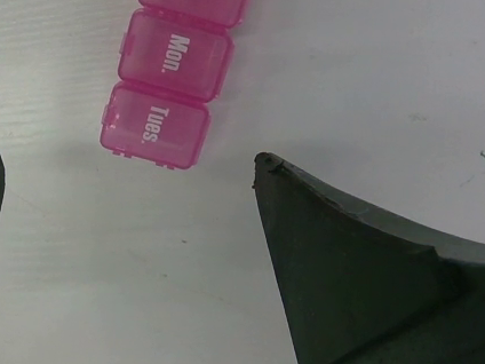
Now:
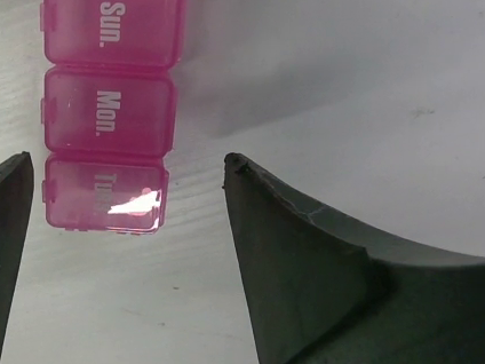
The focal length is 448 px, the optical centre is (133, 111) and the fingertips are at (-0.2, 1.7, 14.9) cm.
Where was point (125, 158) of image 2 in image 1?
[180, 96]
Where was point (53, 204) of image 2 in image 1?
[109, 127]
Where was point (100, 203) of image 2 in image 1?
[149, 132]
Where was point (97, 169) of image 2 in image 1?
[154, 102]
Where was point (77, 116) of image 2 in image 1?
[149, 52]
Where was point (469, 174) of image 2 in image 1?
[450, 180]
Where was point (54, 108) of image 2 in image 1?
[132, 42]
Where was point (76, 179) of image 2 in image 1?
[134, 107]
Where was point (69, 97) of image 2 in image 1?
[146, 36]
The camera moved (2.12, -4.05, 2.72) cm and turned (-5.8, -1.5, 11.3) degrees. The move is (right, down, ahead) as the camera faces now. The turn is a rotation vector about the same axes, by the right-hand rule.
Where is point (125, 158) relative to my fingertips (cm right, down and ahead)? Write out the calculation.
Same point in image 1: (180, 96)
Lens distortion: small
Corrected for the turn = (180, 96) rotated by (5.8, 1.5, -11.3) degrees = (184, 40)
Parallax in y = 40 - 158 = -118 px
Pixels from centre = 40 - 111 = -71 px
Depth = (focal length * move down - pixels from centre * move ahead) / parallax = (448 * (-4.05) - (-71) * 2.72) / (-118) = (-1814.4 - (-193.12)) / (-118) = -1621.28 / (-118) = 13.7 cm
Right of the camera = (x - centre x) * depth / focal length = (125 - 133) * 13.7 / 448 = -0.2 cm
Down from the camera = (y - centre y) * depth / focal length = (158 - 111) * 13.7 / 448 = 1.4 cm
From the fingertips = (right, down, depth) - fingertips = (-0.2, 1.4, 13.7) - (-0.2, 1.7, 14.9) = (0.0, -0.3, -1.2) cm
Between the fingers? maybe
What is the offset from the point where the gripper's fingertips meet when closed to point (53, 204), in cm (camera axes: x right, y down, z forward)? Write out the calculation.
Same point in image 1: (109, 127)
Lens distortion: small
Corrected for the turn = (109, 127) rotated by (5.8, 1.5, -11.3) degrees = (120, 85)
Parallax in y = 85 - 204 = -119 px
Pixels from centre = 85 - 111 = -26 px
Depth = (focal length * move down - pixels from centre * move ahead) / parallax = (448 * (-4.05) - (-26) * 2.72) / (-119) = (-1814.4 - (-70.72)) / (-119) = -1743.68 / (-119) = 14.7 cm
Right of the camera = (x - centre x) * depth / focal length = (53 - 133) * 14.7 / 448 = -2.6 cm
Down from the camera = (y - centre y) * depth / focal length = (204 - 111) * 14.7 / 448 = 3.1 cm
From the fingertips = (right, down, depth) - fingertips = (-2.6, 3.1, 14.7) - (-0.2, 1.7, 14.9) = (-2.4, 1.4, -0.2) cm
Between the fingers? maybe
